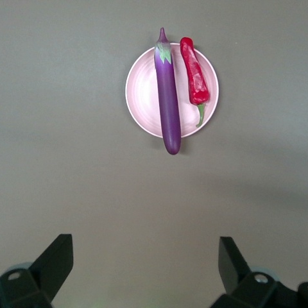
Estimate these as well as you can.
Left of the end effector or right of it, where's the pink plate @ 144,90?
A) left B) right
A

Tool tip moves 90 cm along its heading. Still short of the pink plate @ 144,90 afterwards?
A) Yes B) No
B

